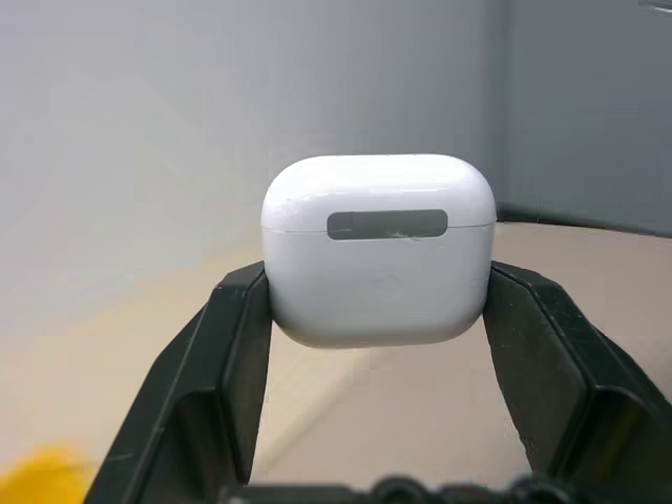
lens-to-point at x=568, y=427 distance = 63 millimetres
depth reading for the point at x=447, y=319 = 89 millimetres
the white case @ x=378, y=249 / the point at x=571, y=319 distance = 37 millimetres
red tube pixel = red tube not visible
